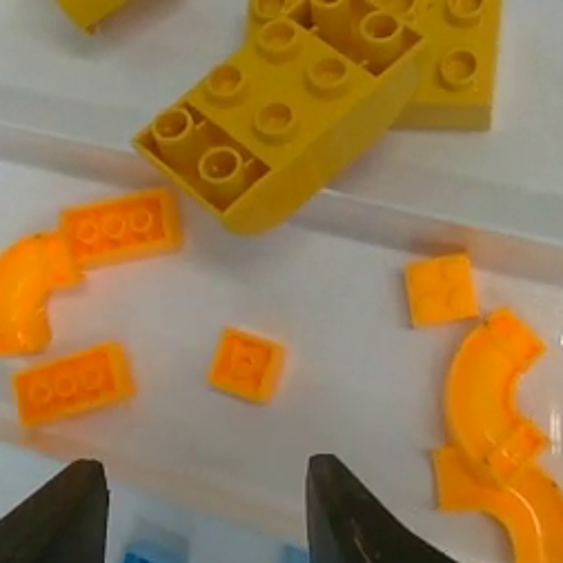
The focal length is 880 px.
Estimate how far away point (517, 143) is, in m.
0.222
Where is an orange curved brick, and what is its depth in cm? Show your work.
Location: (36, 265)
Edges: (33, 236), (33, 352)
Apparent span = 352 - 236 = 116 px
Real span ≈ 3.2 cm
Depth = focal length × real span / apparent span = 880 × 3.2 / 116 = 24.3 cm
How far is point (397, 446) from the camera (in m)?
0.225
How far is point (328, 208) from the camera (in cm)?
21.9
